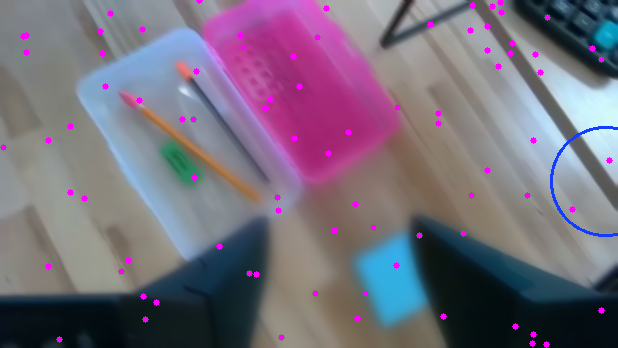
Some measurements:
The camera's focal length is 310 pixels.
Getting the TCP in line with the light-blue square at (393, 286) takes 78 millimetres right and 180 millimetres down.
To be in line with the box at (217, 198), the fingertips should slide 112 millimetres left.
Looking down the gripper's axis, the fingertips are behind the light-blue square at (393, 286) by 183 millimetres.
